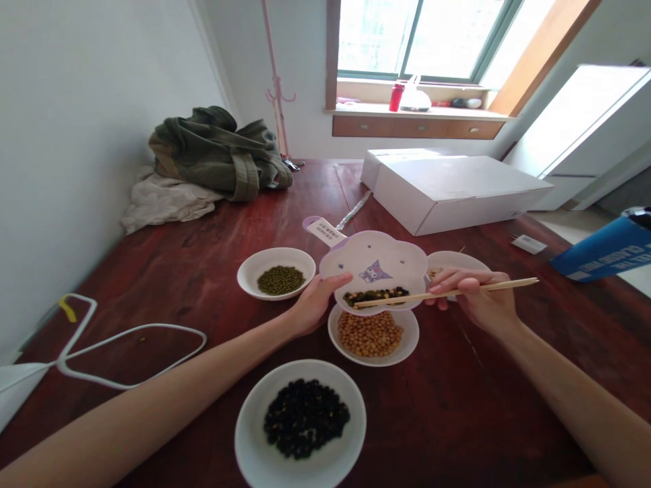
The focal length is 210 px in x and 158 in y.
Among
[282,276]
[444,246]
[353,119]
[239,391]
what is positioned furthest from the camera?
[353,119]

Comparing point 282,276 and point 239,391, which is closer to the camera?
point 239,391

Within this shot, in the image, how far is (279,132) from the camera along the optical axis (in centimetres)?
142.2

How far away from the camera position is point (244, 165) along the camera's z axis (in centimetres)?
52.6

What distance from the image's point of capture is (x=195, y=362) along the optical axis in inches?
9.96

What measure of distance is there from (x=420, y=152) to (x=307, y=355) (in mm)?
724

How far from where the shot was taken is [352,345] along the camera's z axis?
29.0 centimetres

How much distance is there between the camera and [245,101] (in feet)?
4.22

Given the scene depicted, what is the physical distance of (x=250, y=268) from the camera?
1.193 feet

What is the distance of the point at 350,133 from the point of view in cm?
161.7

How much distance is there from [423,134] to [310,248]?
1.93m

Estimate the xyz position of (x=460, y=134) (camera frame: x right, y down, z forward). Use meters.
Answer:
(1.175, -1.260, 1.744)

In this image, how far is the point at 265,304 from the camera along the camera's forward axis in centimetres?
36.7

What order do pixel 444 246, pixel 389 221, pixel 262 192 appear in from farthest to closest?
pixel 262 192 > pixel 389 221 > pixel 444 246

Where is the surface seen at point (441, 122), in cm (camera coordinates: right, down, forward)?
(93.0, -129.0, 161.4)

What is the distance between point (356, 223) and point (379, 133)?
5.087ft

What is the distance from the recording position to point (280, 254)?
0.39 meters

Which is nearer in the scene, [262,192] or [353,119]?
[262,192]

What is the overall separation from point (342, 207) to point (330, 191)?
107 millimetres

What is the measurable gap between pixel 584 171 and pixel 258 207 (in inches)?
101.62

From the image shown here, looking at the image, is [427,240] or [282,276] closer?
[282,276]

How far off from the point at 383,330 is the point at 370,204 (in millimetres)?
424

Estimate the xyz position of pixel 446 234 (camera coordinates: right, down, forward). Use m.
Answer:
(0.290, -0.030, 0.493)
